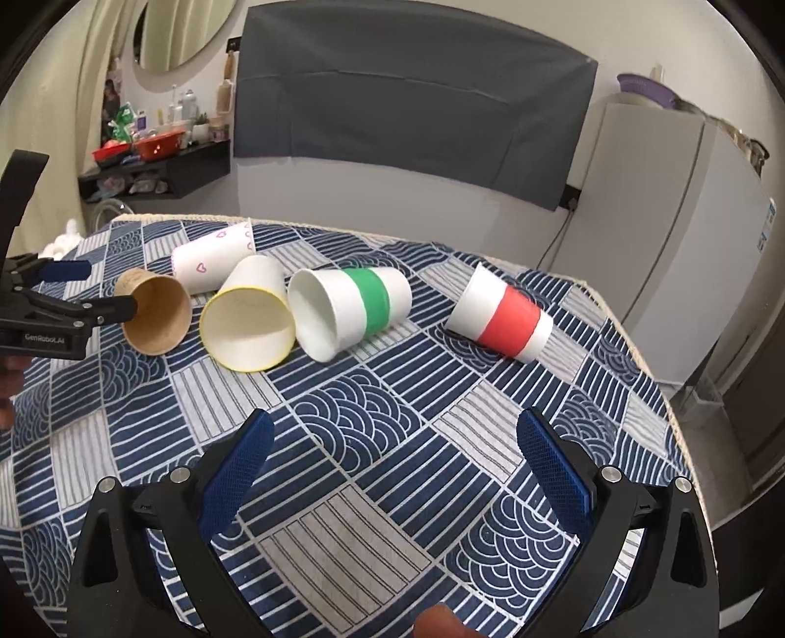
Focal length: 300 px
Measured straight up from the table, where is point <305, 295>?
4.0 centimetres
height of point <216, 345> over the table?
2.2 centimetres
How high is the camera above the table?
18.8 centimetres
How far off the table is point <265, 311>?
4.5 centimetres
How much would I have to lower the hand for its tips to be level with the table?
7.7 centimetres
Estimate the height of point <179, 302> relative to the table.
3.0 centimetres
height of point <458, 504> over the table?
0.0 centimetres
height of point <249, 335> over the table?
2.0 centimetres
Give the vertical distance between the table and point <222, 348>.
1.8 centimetres
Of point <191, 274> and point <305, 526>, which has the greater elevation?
Point <191, 274>
